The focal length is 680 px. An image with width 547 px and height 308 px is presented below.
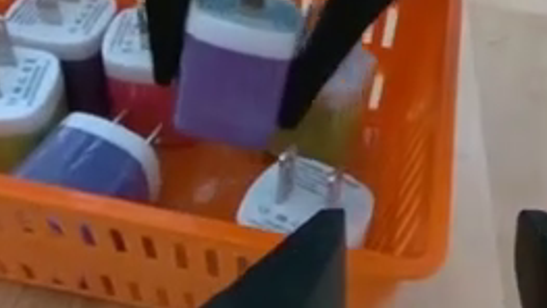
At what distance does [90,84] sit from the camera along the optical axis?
20.6 centimetres

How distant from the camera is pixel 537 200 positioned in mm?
216

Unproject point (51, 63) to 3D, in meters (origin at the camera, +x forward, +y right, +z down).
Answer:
(0.195, -0.061, -0.025)

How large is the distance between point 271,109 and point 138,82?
46 millimetres

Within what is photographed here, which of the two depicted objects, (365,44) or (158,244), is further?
(365,44)

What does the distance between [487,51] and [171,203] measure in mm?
147

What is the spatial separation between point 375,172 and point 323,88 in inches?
1.86

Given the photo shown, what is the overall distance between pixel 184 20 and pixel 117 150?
0.121 ft

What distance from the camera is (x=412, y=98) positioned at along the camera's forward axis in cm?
19.8

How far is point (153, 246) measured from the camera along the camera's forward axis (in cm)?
15.1

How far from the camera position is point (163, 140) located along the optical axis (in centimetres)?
21.6

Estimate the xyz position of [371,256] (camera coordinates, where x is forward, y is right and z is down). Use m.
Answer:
(0.132, 0.019, 0.020)

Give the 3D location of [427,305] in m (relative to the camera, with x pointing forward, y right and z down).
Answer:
(0.189, 0.044, 0.042)

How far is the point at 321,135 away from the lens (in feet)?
0.634

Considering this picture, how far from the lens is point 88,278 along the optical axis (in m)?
0.173

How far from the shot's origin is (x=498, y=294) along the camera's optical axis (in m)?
0.191

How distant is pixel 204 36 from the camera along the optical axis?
0.529ft

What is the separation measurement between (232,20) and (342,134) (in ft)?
0.174

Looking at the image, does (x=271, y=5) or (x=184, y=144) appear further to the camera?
(x=184, y=144)

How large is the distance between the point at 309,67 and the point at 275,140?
36 millimetres
